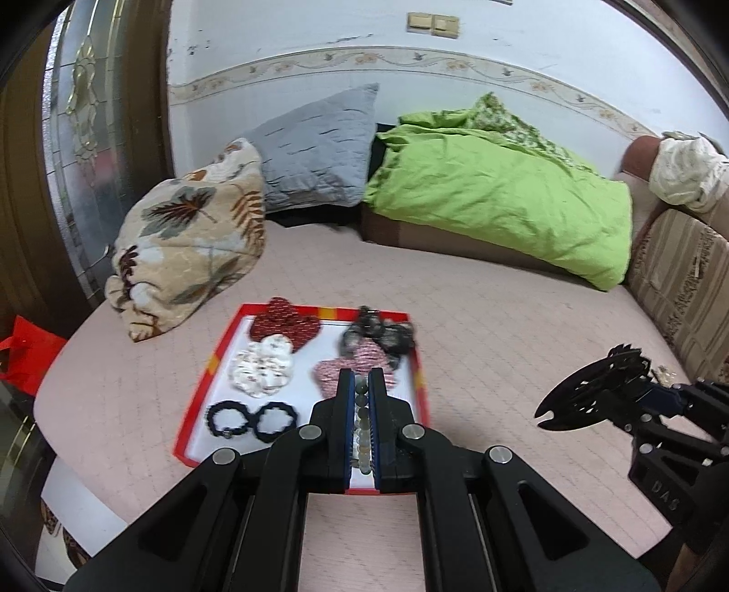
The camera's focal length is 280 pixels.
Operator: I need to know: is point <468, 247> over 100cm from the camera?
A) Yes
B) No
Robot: B
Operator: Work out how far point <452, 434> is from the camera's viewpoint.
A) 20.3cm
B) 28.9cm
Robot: B
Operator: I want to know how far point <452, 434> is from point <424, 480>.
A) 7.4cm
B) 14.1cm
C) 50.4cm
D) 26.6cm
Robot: D
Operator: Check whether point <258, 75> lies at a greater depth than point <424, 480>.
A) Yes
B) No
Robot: A
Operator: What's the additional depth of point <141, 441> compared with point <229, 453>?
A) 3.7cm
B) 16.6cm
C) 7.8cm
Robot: B
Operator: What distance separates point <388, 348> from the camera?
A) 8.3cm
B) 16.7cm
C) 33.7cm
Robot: C
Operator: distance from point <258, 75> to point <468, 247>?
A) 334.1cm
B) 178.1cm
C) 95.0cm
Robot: C
